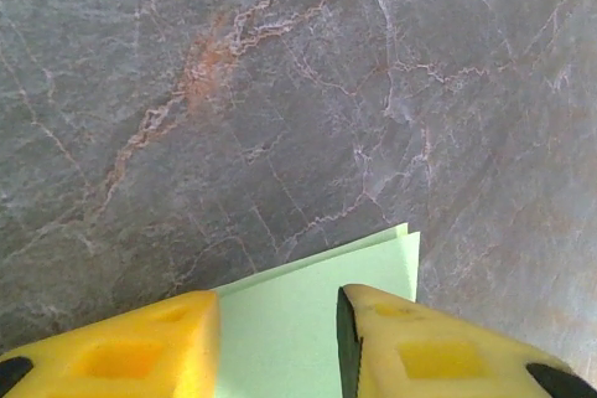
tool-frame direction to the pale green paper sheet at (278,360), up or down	Down.
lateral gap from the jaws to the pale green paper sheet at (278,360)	0.1 cm to the right.
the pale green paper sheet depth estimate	11.4 cm.
